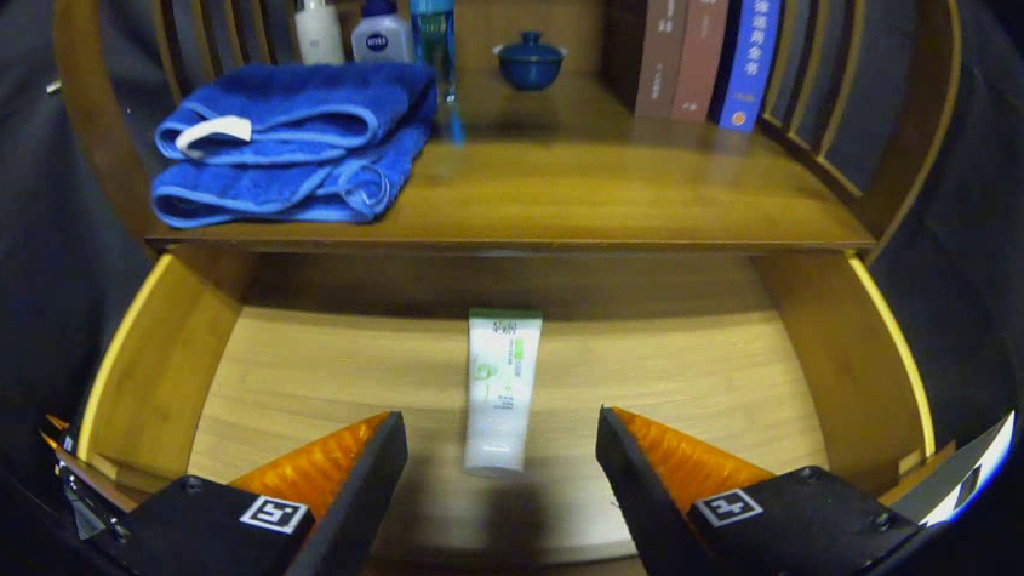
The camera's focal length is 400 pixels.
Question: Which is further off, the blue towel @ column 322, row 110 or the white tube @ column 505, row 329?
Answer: white tube

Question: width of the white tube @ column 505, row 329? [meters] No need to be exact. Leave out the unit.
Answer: 0.04

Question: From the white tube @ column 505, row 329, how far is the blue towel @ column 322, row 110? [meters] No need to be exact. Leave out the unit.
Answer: 0.22

